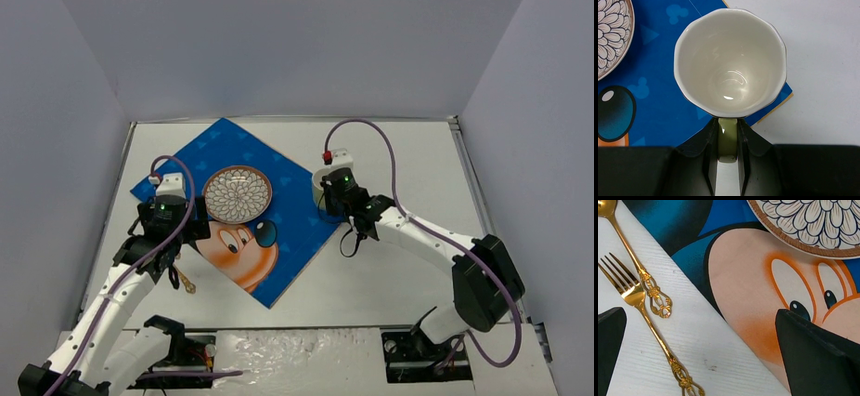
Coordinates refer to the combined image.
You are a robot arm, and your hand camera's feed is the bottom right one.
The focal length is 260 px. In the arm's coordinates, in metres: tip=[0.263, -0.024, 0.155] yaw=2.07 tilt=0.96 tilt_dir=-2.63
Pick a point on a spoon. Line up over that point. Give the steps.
Spoon: at (608, 209)
Going straight down, the gripper lands at: (707, 308)
Error right in the image ~ -0.115 m
Error up in the image ~ 0.113 m
Image right, in the arm's axes = (cos(yaw), sin(yaw)) = (cos(2.07), sin(2.07)) = (-0.479, 0.878)
Image up, in the arm's axes = (-sin(yaw), cos(yaw)) = (-0.878, -0.479)
Move = error right * image right + error up * image up = -0.115 * (-0.479, 0.878) + 0.113 * (-0.878, -0.479) = (-0.044, -0.155) m
Goal = tip + move = (0.263, -0.024) + (-0.044, -0.155) = (0.219, -0.179) m
Length of the move = sqrt((-0.044)**2 + (-0.155)**2) = 0.161 m
Lined up before the move (within 0.02 m)? 0.161 >= 0.02, so no
